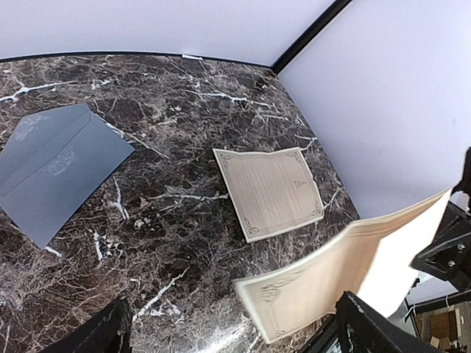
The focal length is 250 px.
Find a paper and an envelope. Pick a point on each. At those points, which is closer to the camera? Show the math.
Paper: at (272, 187), depth ≈ 53.5 cm
Envelope: at (61, 151), depth ≈ 32.5 cm
Depths: 32.5 < 53.5
Closer to the camera: envelope
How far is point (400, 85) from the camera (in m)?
0.588
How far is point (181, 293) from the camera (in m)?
0.335
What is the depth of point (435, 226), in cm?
15.5
